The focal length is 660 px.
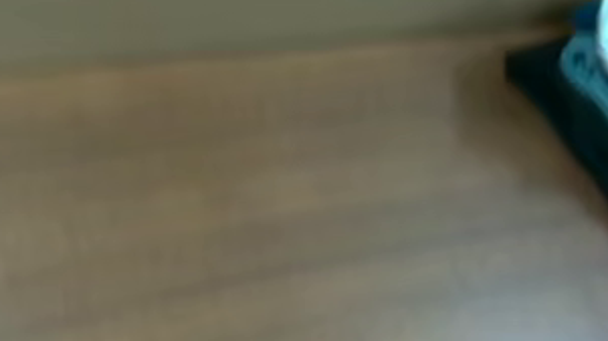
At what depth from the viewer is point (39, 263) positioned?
1.490ft

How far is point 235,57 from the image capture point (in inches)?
24.67

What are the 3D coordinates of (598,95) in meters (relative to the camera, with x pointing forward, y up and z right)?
(0.658, 0.070, 0.267)

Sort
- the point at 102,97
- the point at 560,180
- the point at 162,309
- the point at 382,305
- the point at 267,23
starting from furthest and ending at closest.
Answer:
the point at 560,180 > the point at 267,23 > the point at 102,97 > the point at 382,305 > the point at 162,309

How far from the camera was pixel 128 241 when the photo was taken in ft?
1.596

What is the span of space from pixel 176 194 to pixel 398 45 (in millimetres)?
307

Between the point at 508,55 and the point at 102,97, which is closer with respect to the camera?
the point at 102,97

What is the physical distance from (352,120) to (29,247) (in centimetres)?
31.3

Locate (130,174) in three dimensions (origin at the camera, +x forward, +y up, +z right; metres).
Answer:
(0.520, -0.003, -0.142)

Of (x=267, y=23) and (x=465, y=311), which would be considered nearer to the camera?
(x=465, y=311)

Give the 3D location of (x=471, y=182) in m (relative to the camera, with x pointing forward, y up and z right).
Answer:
(0.621, -0.010, 0.146)

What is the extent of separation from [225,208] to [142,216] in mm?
68

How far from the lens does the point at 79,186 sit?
0.500m

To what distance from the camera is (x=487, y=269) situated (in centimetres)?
56.9

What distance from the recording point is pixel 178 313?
46.6cm

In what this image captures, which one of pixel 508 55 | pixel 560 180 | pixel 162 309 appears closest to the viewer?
pixel 162 309

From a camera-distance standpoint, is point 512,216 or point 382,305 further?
point 512,216

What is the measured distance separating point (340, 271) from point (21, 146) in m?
0.275

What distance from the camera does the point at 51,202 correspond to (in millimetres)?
484

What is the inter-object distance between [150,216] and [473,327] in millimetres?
263

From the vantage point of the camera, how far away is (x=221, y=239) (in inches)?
20.14

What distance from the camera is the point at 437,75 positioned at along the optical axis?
2.273ft

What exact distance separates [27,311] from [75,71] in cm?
22.8
